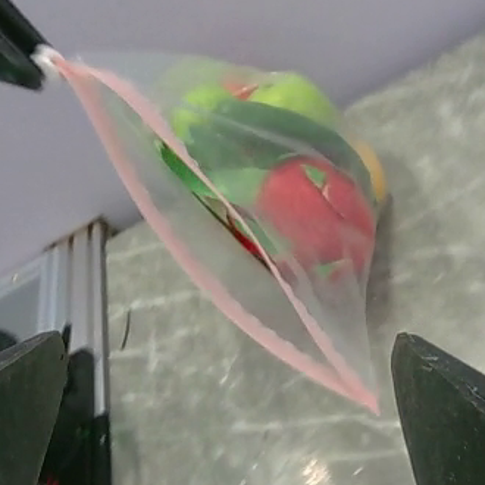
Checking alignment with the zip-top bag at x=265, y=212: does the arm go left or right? Right.
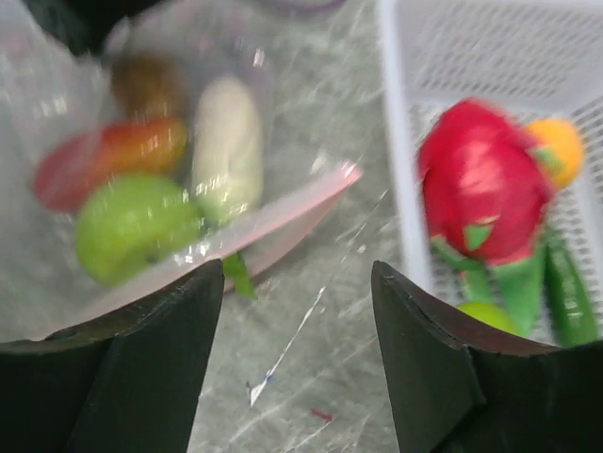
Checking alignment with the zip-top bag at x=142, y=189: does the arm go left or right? Left.
